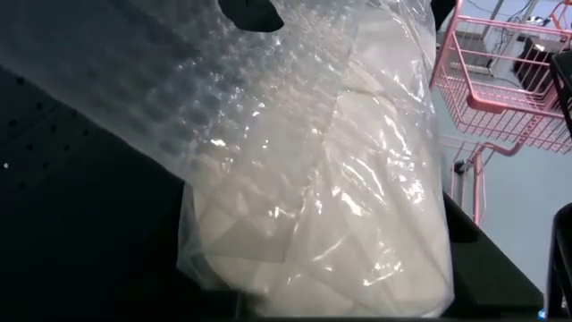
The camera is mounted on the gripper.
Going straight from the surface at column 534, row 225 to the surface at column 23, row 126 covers 1.72 metres.
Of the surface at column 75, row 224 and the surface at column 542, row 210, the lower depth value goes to the surface at column 75, row 224.
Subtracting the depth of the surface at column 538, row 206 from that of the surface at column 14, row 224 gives -1.14 metres.
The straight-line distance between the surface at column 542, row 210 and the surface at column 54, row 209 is 1.80 metres.
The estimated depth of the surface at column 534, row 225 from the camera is 1.31 metres.
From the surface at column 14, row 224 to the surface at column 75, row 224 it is 0.04 metres.
